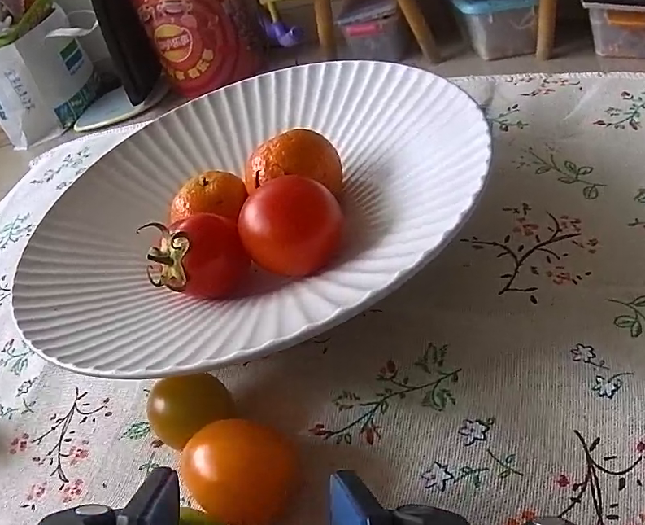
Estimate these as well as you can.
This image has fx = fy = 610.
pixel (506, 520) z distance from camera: 141 millimeters
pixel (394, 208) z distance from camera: 218 millimeters
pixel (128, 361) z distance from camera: 173 millimeters
